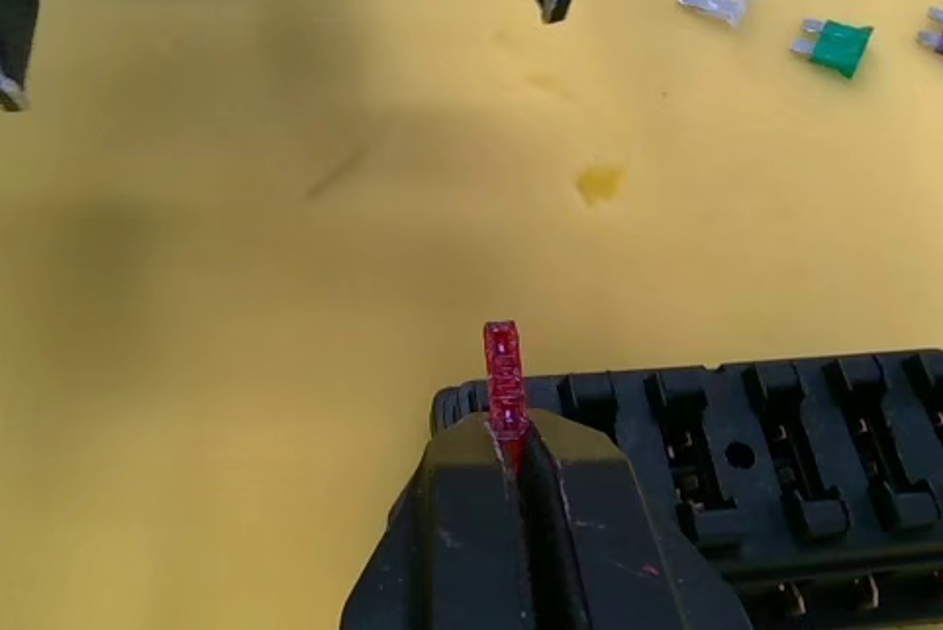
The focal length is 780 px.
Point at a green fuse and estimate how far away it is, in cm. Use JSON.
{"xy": [838, 46], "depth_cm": 19.7}
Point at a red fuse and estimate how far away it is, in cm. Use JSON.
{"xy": [506, 389], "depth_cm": 10.3}
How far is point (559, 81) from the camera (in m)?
0.19
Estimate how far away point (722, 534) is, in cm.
11.9
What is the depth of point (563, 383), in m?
0.13
